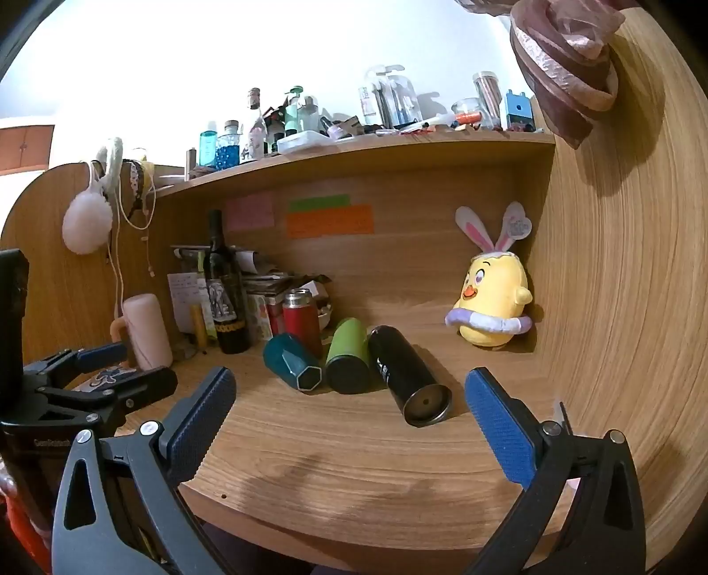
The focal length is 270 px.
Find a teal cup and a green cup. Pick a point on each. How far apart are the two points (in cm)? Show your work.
Teal cup: at (286, 356), depth ~ 39.0 cm
Green cup: at (348, 374), depth ~ 36.7 cm
Difference in the image plane ~ 9.3 cm
Depth difference = 39.0 - 36.7 = 2.3 cm
Total distance = sqrt(difference in the image plane**2 + depth difference**2) = sqrt(9.3**2 + 2.3**2) = 9.6 cm
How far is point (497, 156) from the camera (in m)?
0.371
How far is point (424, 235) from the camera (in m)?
0.554
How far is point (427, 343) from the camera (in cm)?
51.2
